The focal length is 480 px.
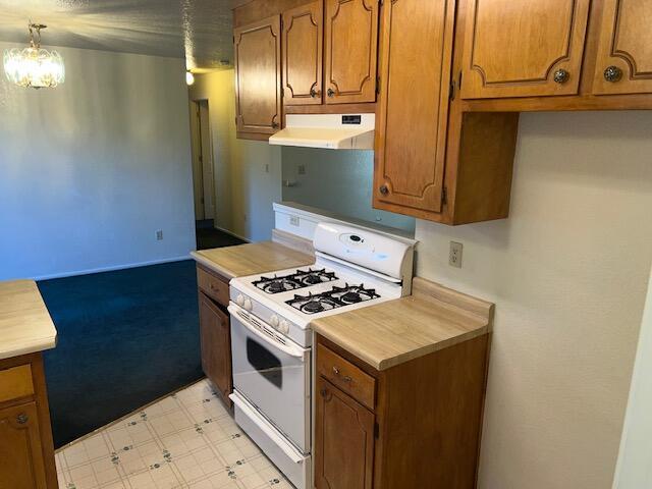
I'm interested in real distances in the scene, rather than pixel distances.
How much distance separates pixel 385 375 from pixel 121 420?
1950mm

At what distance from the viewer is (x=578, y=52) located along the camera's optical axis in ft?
4.30

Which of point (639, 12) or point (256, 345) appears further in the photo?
point (256, 345)

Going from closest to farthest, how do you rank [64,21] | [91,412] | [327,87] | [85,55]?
1. [327,87]
2. [91,412]
3. [64,21]
4. [85,55]

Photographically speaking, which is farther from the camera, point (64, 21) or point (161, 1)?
point (64, 21)

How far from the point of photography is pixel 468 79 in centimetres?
162

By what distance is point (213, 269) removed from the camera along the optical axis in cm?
285

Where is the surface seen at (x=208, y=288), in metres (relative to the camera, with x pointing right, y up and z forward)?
(-0.73, -0.28, 2.97)

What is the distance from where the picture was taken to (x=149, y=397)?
3.12 metres

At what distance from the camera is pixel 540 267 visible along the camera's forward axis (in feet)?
5.95

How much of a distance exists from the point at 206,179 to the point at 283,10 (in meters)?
5.72

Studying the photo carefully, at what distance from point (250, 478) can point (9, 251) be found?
4.13m

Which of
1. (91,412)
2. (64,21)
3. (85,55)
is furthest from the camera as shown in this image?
(85,55)

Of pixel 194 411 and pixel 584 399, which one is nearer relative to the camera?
pixel 584 399

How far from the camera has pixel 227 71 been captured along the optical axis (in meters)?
6.64

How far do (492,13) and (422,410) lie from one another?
56.4 inches

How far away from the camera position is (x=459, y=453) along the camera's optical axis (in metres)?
2.06

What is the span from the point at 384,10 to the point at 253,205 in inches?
194

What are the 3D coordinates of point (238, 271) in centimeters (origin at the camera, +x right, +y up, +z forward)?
(-49, -15, 270)

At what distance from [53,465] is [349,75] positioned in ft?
6.80

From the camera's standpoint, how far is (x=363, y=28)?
6.73 ft

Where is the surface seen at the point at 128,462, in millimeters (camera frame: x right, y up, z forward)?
(-1049, -1157, 2547)

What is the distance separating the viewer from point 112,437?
2734mm
